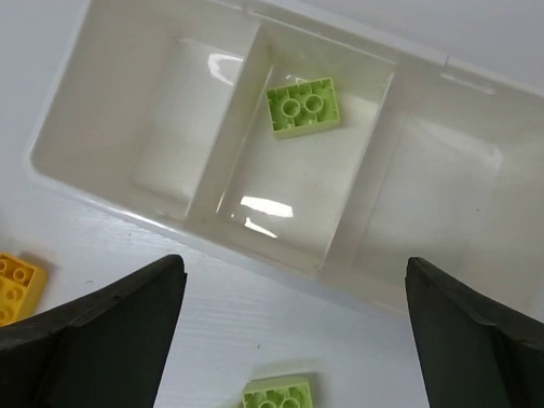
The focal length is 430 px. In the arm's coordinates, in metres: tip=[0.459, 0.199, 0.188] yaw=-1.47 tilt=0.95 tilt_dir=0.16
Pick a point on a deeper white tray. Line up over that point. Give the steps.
Deeper white tray: pixel (494, 85)
Where the gripper would land: (319, 254)
Offset right in the image ≈ 0.100 m
Offset up in the image ≈ 0.093 m
Image right, in the arm's axes = (cos(yaw), sin(yaw)) = (cos(-1.47), sin(-1.47)) = (0.101, -0.995)
Image up, in the arm's axes = (-sin(yaw), cos(yaw)) = (0.995, 0.101)
Move = offset right * image right + offset up * image up = 0.100 * (0.101, -0.995) + 0.093 * (0.995, 0.101) = (0.103, -0.090) m
New position = tip + move = (0.459, 0.199) + (0.103, -0.090) = (0.562, 0.109) m
Length of the move = sqrt(0.103^2 + (-0.090)^2) = 0.137 m
Lined up before the move (within 0.02 m)? 0.137 >= 0.02, so no
